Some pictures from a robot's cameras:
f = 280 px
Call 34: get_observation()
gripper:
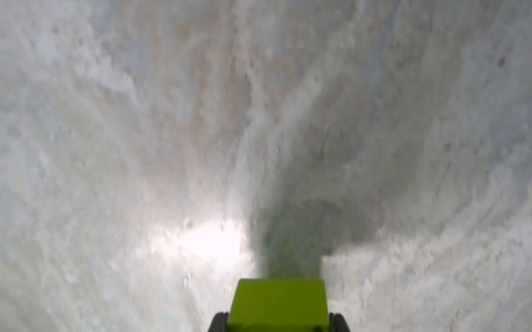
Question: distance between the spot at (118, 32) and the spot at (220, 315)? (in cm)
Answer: about 8.9 centimetres

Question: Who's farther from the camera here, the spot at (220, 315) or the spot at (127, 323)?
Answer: the spot at (127, 323)

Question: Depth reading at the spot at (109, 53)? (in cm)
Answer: about 9.6 centimetres

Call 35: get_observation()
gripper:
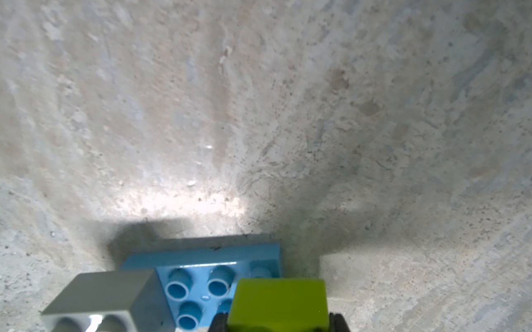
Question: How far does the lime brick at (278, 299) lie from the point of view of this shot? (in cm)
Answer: about 8.9 centimetres

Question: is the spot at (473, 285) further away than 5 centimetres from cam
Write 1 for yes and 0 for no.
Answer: 1

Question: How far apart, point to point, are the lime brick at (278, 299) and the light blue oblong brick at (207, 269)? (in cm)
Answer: about 3.2 centimetres

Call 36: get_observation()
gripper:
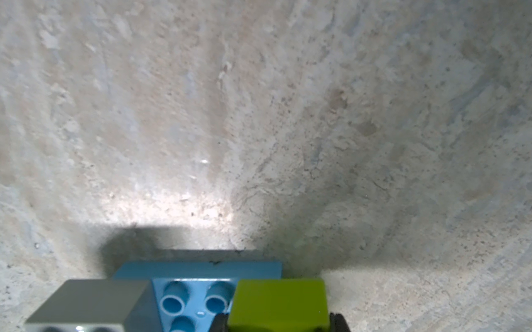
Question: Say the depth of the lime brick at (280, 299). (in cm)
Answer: about 8.9 centimetres

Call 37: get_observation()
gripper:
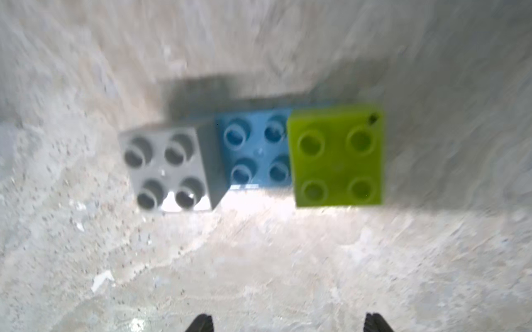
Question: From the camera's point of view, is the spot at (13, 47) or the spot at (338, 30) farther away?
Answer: the spot at (13, 47)

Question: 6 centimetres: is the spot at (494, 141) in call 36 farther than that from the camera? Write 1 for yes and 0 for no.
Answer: 1

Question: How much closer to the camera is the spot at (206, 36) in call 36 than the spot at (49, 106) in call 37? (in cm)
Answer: 5.6 centimetres

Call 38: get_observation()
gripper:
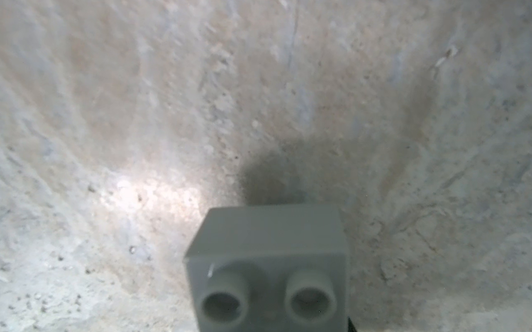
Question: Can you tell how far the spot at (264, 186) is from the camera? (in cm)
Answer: about 8.0 centimetres

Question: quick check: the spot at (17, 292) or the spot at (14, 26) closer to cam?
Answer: the spot at (14, 26)

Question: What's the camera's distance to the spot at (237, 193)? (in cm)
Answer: about 8.1 centimetres

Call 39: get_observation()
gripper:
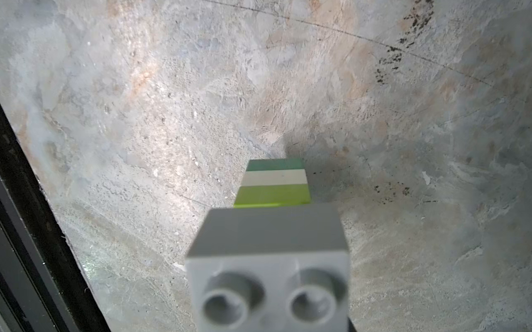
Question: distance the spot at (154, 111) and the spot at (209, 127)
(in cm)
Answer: about 3.8 centimetres

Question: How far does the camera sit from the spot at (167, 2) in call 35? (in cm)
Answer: about 8.7 centimetres

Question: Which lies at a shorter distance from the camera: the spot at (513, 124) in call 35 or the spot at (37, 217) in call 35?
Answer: the spot at (513, 124) in call 35

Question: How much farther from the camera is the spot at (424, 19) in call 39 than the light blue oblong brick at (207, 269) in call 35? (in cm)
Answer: 6.7 centimetres

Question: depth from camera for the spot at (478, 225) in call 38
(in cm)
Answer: about 8.0 centimetres

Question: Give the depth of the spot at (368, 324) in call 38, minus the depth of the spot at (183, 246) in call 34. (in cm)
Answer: -2.5 centimetres

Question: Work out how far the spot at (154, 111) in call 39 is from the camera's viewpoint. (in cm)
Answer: about 20.0 centimetres

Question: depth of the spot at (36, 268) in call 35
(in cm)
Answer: about 12.9 centimetres

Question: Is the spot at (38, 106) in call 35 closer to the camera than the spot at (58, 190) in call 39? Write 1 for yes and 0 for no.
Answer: 1

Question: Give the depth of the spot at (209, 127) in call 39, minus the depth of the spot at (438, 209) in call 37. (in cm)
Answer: 7.8 centimetres

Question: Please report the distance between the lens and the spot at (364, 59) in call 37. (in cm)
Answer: about 11.0 centimetres

